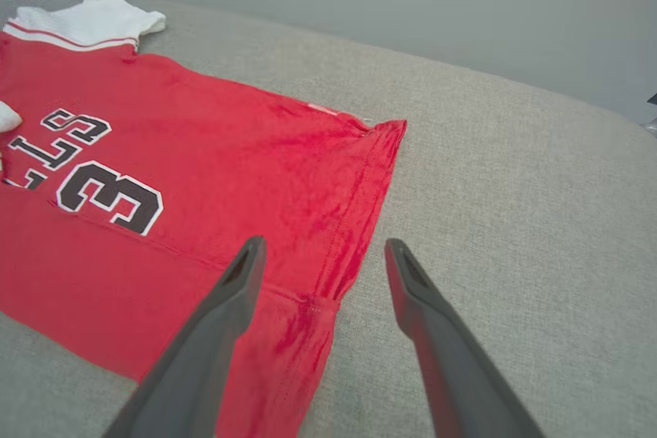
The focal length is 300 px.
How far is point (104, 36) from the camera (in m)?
0.30
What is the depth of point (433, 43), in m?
0.48
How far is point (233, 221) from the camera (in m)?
0.22
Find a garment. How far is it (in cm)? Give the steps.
Location: (229, 170)
Edges: (69, 349), (191, 70)
Size in pixels = √((191 − 69)² + (349 − 70)²) = 305 px
Actual size ≈ 24.7 cm
Distance = focal length × actual size ÷ size in pixels = 300 × 24.7 ÷ 305 = 24.3 cm
